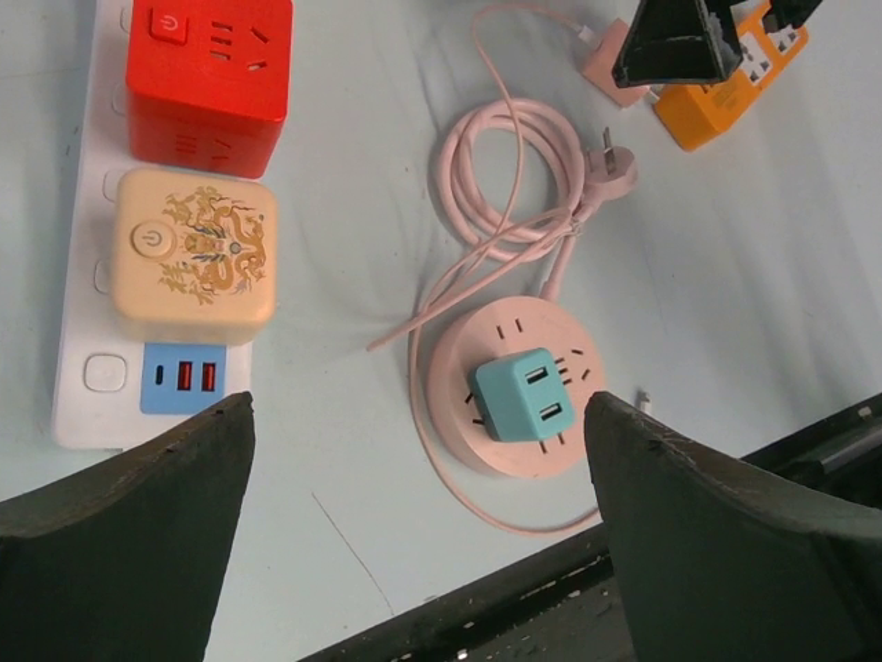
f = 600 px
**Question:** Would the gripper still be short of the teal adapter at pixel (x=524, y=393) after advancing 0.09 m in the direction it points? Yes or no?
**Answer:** no

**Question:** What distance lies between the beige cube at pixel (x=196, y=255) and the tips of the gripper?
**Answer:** 0.112 m

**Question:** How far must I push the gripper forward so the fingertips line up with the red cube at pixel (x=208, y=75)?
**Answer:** 0.139 m

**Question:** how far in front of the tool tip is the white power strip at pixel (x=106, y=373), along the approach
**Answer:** 0.065 m

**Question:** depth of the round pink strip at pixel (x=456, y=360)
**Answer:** 0.312 m

